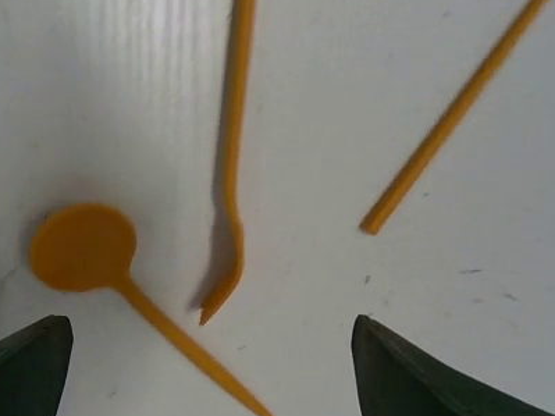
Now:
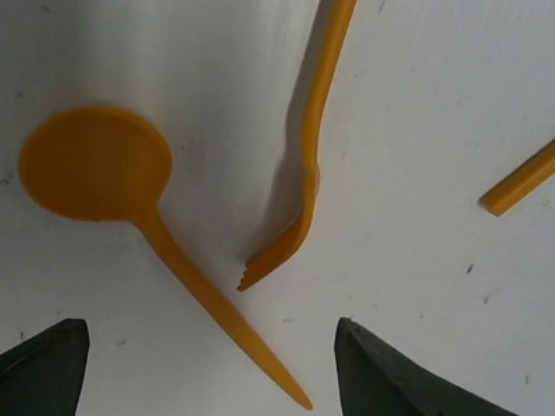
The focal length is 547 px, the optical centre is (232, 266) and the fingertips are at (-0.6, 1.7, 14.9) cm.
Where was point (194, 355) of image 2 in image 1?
[170, 392]
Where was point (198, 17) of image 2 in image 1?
[140, 134]
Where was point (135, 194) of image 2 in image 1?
[112, 264]
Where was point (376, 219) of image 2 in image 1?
[290, 253]
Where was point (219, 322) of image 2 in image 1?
[188, 356]
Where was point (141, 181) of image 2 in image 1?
[115, 254]
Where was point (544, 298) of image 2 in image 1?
[427, 292]
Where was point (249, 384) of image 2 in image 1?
[219, 408]
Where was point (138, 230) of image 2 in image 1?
[117, 292]
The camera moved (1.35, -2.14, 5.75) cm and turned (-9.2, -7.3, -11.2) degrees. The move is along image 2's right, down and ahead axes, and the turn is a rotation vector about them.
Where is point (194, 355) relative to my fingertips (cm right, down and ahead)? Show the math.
Same point in image 1: (170, 392)
Lens distortion: small
With the camera's turn undone = (170, 392) rotated by (9.2, 7.3, 11.2) degrees = (226, 295)
Shift in y = 295 - 355 = -60 px
Pixels from centre = 295 - 266 = 29 px
Depth = (focal length * move down - pixels from centre * move ahead) / shift = (547 * (-2.14) - 29 * 5.75) / (-60) = (-1170.58 - 166.75) / (-60) = -1337.33 / (-60) = 22.3 cm
Right of the camera = (x - centre x) * depth / focal length = (194 - 232) * 22.3 / 547 = -1.5 cm
Down from the camera = (y - centre y) * depth / focal length = (355 - 266) * 22.3 / 547 = 3.6 cm
From the fingertips = (right, down, depth) - fingertips = (-1.5, 3.6, 22.3) - (-0.6, 1.7, 14.9) = (-0.9, 1.9, 7.4) cm
Between the fingers? no
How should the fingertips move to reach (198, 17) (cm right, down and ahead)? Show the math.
Same point in image 1: (140, 134)
Lens distortion: small
With the camera's turn undone = (140, 134) rotated by (9.2, 7.3, 11.2) degrees = (244, 29)
Shift in x = 244 - 198 = 46 px
Pixels from centre = 244 - 232 = 12 px
Depth = (focal length * move right - pixels from centre * move ahead) / shift = (547 * 1.35 - 12 * 5.75) / 46 = (738.45 - 69) / 46 = 669.45 / 46 = 14.6 cm
Right of the camera = (x - centre x) * depth / focal length = (198 - 232) * 14.6 / 547 = -0.9 cm
Down from the camera = (y - centre y) * depth / focal length = (17 - 266) * 14.6 / 547 = -6.6 cm
From the fingertips = (right, down, depth) - fingertips = (-0.9, -6.6, 14.6) - (-0.6, 1.7, 14.9) = (-0.3, -8.3, -0.3) cm
Between the fingers? no
